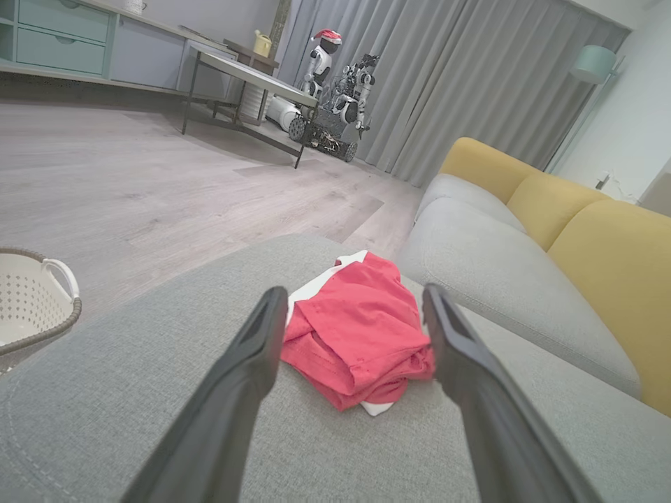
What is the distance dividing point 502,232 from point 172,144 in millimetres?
1697

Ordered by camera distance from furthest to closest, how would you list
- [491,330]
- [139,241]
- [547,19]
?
1. [547,19]
2. [139,241]
3. [491,330]

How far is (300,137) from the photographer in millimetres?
3311

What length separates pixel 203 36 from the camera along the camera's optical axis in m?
2.536

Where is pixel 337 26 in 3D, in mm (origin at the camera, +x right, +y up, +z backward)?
(30, 2335, -3604)

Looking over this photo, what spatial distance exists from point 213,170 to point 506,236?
1.388 metres

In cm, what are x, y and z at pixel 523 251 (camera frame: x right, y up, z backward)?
(63.6, 0.2, -112.1)

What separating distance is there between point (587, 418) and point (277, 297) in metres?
0.439

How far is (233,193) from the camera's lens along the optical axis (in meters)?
1.589

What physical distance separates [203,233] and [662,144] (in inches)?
87.61

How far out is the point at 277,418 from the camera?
24.8cm

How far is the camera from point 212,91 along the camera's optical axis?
2627 millimetres

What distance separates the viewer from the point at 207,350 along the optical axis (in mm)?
283

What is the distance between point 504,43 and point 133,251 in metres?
3.725

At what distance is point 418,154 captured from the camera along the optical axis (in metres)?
3.757

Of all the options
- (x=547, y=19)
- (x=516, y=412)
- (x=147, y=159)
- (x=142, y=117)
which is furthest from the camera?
(x=547, y=19)

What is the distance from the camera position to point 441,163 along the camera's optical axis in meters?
3.719

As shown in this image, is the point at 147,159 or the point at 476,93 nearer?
the point at 147,159

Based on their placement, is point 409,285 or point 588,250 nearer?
point 409,285

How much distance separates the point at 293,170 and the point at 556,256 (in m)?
1.646

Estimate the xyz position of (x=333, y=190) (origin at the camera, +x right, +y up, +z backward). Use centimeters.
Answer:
(-0.7, 40.6, -230.0)

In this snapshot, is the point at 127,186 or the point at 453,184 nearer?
the point at 127,186

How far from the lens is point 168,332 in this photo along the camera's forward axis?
29.0 centimetres
